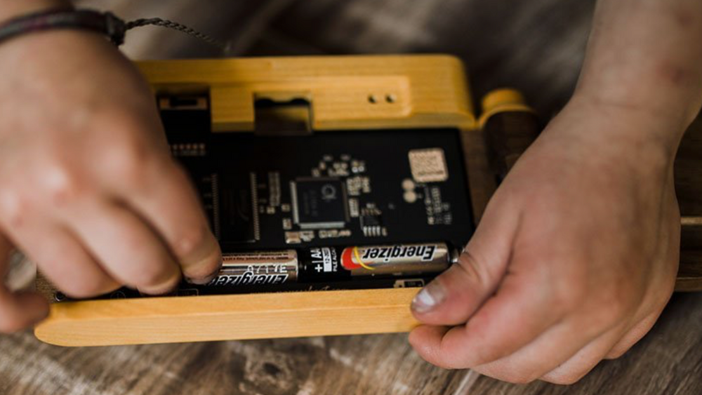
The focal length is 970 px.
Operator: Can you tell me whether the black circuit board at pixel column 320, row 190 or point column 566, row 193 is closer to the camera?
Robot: Point column 566, row 193 is closer.
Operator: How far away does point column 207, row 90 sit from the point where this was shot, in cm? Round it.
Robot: It's 42 cm away.
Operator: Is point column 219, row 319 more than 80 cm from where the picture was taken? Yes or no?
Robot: no
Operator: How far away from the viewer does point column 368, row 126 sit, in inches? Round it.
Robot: Approximately 17 in.
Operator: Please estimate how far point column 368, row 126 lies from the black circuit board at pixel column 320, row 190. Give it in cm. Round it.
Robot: My estimate is 4 cm.
